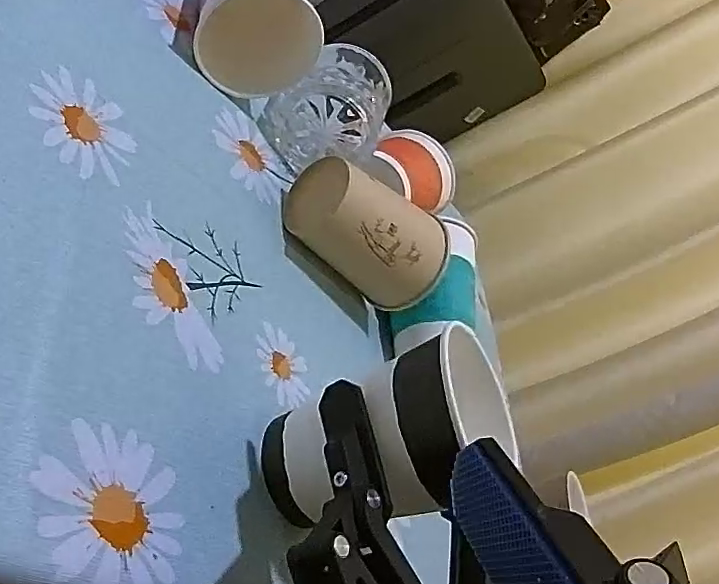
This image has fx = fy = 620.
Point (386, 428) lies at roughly 22.1 centimetres from the camera.
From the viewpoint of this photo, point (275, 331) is 29.9 centimetres away.
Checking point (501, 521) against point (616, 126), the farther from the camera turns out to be point (616, 126).
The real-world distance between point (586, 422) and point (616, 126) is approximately 66.7 centimetres.
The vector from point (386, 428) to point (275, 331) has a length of 9.8 centimetres.
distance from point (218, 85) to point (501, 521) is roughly 31.4 centimetres
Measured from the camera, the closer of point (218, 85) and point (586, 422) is point (218, 85).
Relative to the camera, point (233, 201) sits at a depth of 31.2 centimetres.
